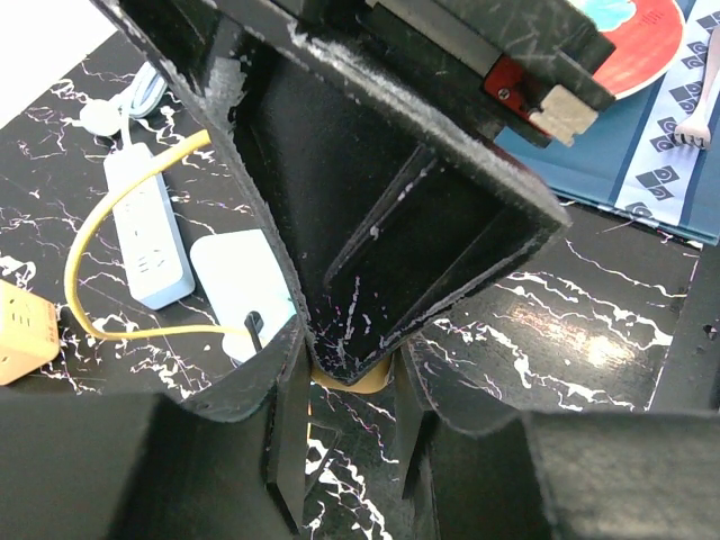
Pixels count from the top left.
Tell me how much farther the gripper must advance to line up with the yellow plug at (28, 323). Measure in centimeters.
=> 10.2 cm
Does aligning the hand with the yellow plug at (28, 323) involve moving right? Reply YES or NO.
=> NO
